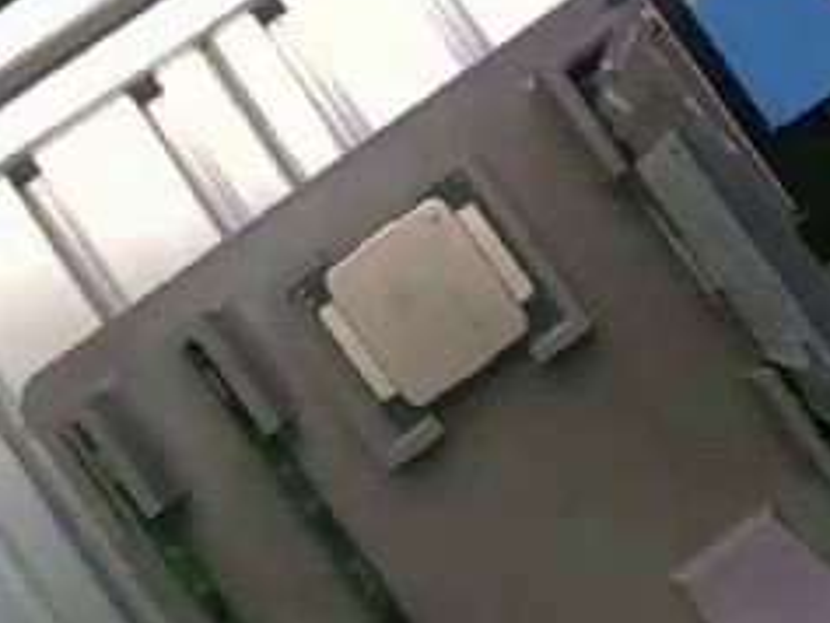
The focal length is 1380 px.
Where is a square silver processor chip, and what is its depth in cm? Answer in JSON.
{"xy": [425, 302], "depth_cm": 35.3}
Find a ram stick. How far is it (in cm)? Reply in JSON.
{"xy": [337, 537], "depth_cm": 36.2}
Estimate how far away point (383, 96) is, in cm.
37.5
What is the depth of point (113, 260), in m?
0.373
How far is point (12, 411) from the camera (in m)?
0.375
